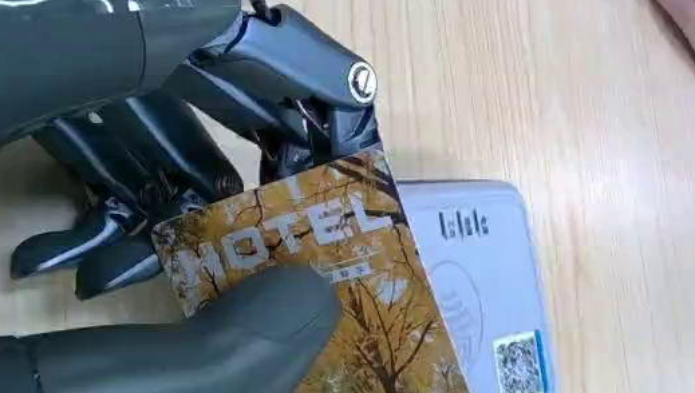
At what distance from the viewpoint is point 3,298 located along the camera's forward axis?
0.141m

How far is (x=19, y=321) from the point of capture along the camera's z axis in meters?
0.143

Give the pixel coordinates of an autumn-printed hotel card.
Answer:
[340,336]

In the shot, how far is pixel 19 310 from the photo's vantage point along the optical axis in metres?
0.143

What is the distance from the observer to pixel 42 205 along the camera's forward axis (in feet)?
0.496

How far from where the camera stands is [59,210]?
154mm
